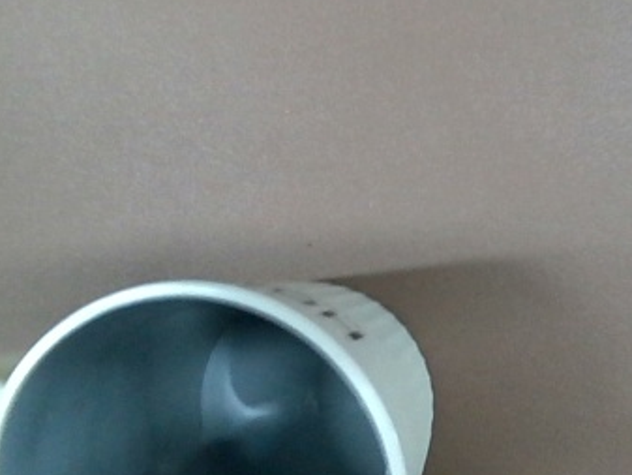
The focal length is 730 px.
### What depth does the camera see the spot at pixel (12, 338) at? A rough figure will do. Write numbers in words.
twenty-six centimetres

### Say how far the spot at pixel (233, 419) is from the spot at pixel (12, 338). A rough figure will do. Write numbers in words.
nine centimetres

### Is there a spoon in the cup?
No, no spoon is visible in the cup.

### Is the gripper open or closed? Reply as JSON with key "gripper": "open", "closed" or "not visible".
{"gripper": "not visible"}

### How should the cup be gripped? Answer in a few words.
Gently, by its rim or sides

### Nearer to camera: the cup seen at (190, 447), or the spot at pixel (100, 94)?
the cup seen at (190, 447)

